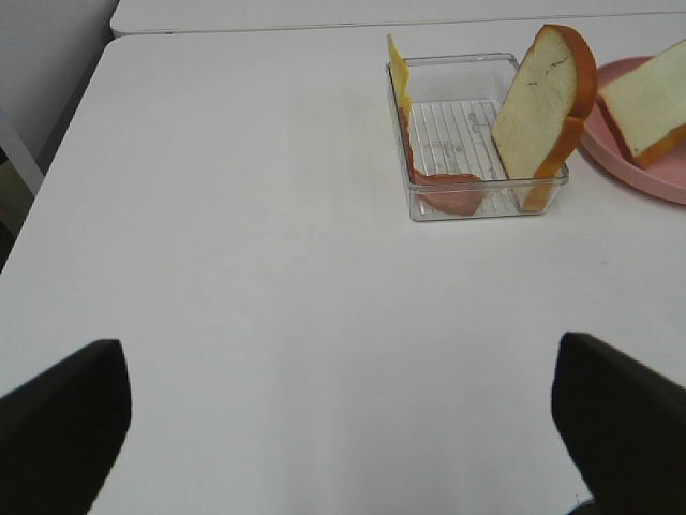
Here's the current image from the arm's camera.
- greater camera distance (point x=295, y=37, point x=361, y=148): point x=295, y=37
- sensor-to-point x=391, y=181 distance (inches): 20.0
- point x=18, y=78 range from camera (inches): 21.9
- estimated 3D distance, point x=295, y=37 to point x=361, y=148 (inches): 9.0
- distance camera to point x=392, y=473 (inches): 13.3
- point x=389, y=19 depth (from camera) (inches): 27.7
